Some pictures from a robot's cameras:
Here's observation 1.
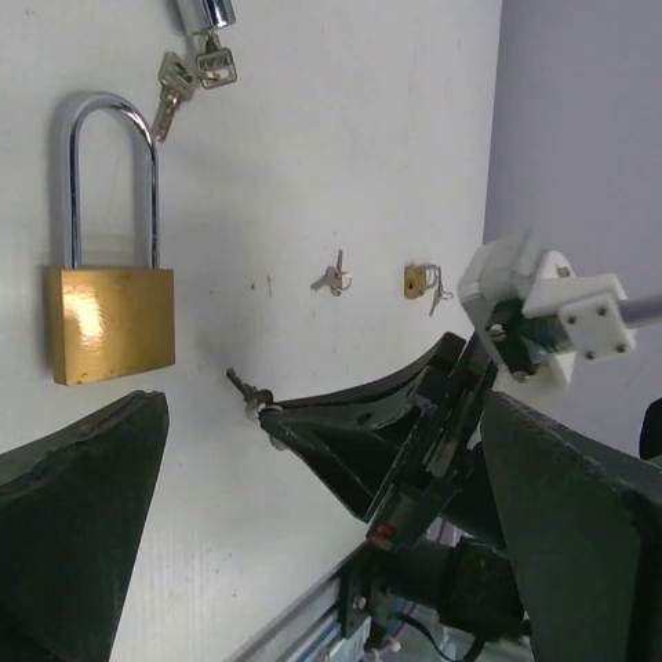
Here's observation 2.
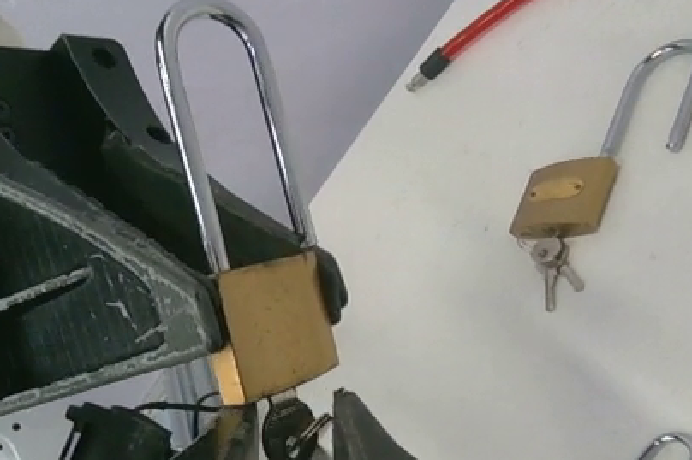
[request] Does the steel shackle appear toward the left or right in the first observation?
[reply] left
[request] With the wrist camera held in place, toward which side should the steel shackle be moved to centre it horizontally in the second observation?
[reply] right
